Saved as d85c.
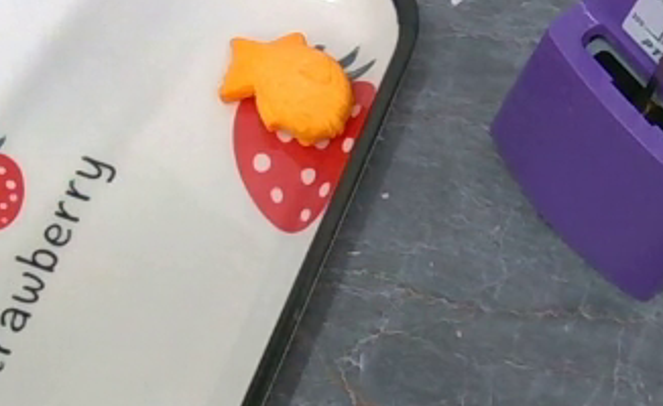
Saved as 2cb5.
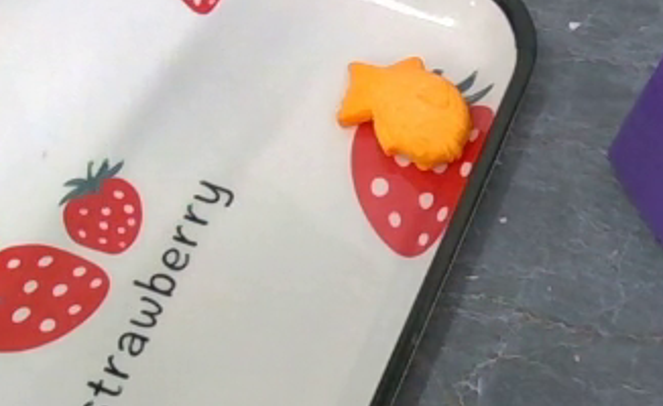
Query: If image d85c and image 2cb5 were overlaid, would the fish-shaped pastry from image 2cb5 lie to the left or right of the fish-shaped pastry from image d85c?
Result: right
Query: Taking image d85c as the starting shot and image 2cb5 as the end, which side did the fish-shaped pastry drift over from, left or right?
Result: left
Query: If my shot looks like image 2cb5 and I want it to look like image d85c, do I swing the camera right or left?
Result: right
